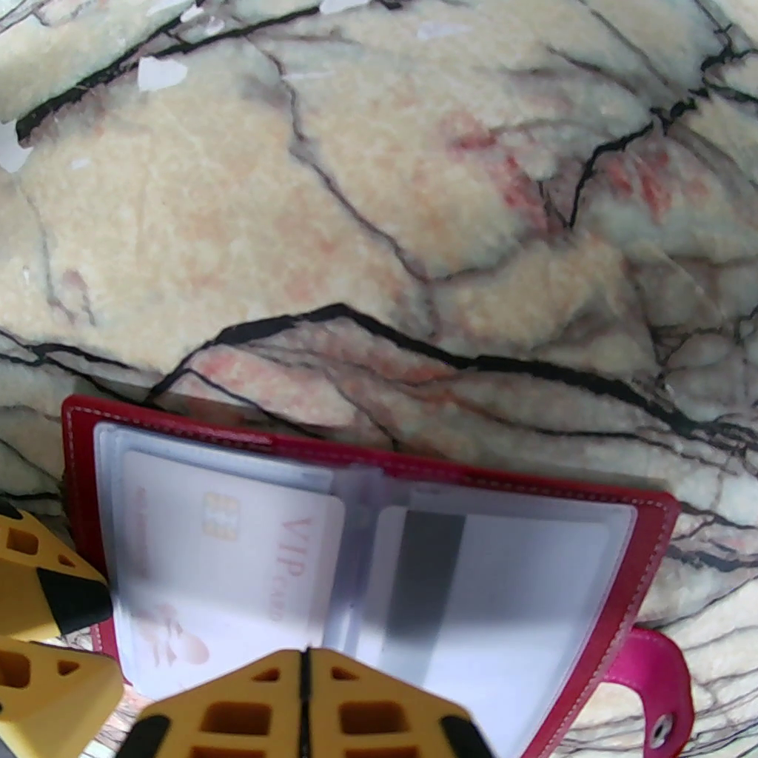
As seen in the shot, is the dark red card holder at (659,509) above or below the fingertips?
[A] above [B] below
[A] above

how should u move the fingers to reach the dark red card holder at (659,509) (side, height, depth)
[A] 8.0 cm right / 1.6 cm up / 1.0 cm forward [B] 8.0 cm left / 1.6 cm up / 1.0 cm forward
[A] 8.0 cm right / 1.6 cm up / 1.0 cm forward

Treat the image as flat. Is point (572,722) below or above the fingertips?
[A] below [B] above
[A] below

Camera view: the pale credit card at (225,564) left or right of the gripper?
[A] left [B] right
[A] left

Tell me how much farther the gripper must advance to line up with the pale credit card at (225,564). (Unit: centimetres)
2.2 cm.

